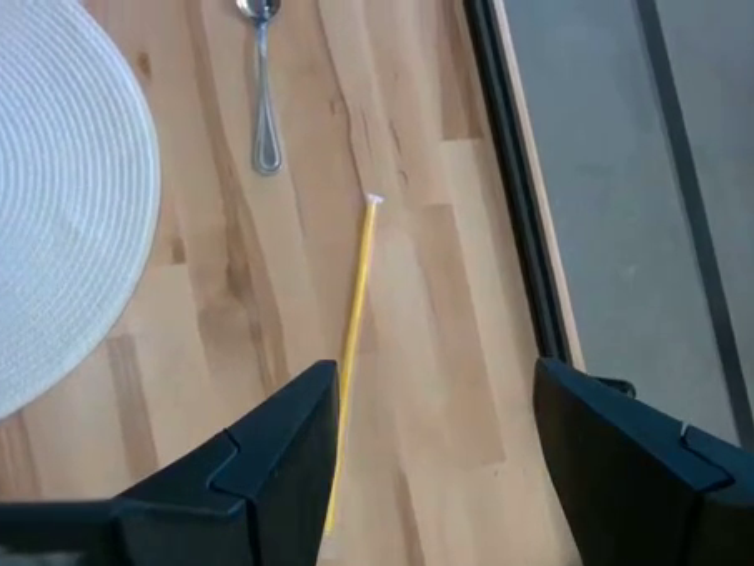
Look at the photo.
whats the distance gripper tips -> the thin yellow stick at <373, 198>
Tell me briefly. 0.351 meters, roughly.
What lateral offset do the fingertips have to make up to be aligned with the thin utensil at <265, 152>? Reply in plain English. 0.115 meters left to line up with the thin utensil at <265, 152>.
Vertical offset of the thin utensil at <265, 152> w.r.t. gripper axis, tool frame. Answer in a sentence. That's 0.013 meters up, gripper frame.
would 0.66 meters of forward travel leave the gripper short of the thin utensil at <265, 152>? no
